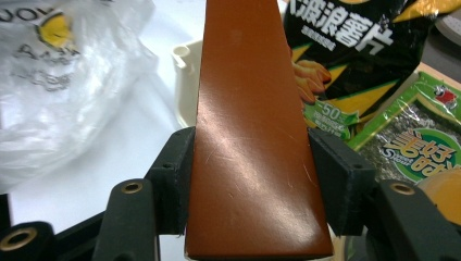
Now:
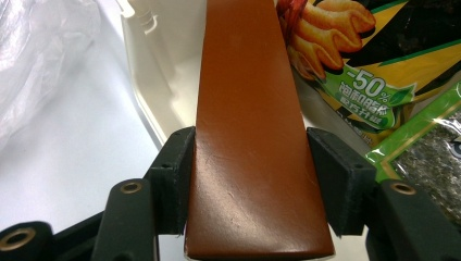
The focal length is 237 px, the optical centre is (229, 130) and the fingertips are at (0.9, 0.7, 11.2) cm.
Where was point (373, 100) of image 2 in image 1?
[335, 121]
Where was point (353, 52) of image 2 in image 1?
[320, 92]
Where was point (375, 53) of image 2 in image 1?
[333, 93]
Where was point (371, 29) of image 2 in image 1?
[329, 79]
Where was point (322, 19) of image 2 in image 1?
[300, 71]
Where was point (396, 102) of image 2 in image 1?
[348, 122]
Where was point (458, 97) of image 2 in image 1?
[384, 119]
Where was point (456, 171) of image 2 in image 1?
[384, 165]
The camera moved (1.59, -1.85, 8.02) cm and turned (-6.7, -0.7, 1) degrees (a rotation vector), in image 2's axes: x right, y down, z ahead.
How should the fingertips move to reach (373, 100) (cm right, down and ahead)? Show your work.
In image 1: (335, 121)
Lens distortion: small
Without the rotation = (335, 121) rotated by (6.7, 0.7, -1) degrees = (339, 91)
Shift in x = 339 - 373 = -34 px
Pixels from centre = 339 - 229 = 110 px
Depth = (focal length * move right - pixels from centre * move ahead) / shift = (237 * 1.59 - 110 * 8.02) / (-34) = (376.83 - 882.2) / (-34) = -505.37 / (-34) = 14.9 cm
Right of the camera = (x - centre x) * depth / focal length = (373 - 229) * 14.9 / 237 = 9.1 cm
Down from the camera = (y - centre y) * depth / focal length = (100 - 130) * 14.9 / 237 = -1.9 cm
From the fingertips = (right, down, depth) - fingertips = (9.1, -1.9, 14.9) - (0.9, 0.7, 11.2) = (8.2, -2.6, 3.7) cm
Would closing now pinch that exact spot? no
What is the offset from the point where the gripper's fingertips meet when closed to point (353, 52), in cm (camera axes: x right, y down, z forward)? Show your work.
In image 1: (320, 92)
Lens distortion: small
Without the rotation = (320, 92) rotated by (6.7, 0.7, -1) degrees = (325, 61)
Shift in x = 325 - 353 = -28 px
Pixels from centre = 325 - 229 = 96 px
Depth = (focal length * move right - pixels from centre * move ahead) / shift = (237 * 1.59 - 96 * 8.02) / (-28) = (376.83 - 769.92) / (-28) = -393.09 / (-28) = 14.0 cm
Right of the camera = (x - centre x) * depth / focal length = (353 - 229) * 14.0 / 237 = 7.3 cm
Down from the camera = (y - centre y) * depth / focal length = (52 - 130) * 14.0 / 237 = -4.6 cm
From the fingertips = (right, down, depth) - fingertips = (7.3, -4.6, 14.0) - (0.9, 0.7, 11.2) = (6.4, -5.3, 2.8) cm
Would closing now pinch that exact spot? no
